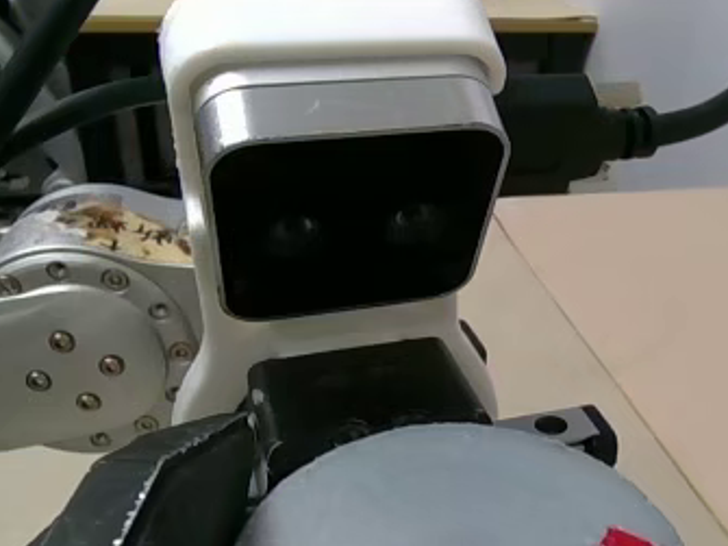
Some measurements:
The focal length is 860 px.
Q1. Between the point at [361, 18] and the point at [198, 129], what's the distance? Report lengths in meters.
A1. I get 0.026 meters.

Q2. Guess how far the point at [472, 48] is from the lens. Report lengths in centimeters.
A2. Estimated at 11.9 centimeters.

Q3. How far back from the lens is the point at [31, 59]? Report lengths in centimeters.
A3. Estimated at 13.9 centimeters.

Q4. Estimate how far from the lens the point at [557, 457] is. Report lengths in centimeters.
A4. The camera is 9.1 centimeters from the point at [557, 457].

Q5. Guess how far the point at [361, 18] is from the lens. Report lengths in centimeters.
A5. It's 11.9 centimeters away.

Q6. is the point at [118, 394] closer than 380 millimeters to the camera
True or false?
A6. true

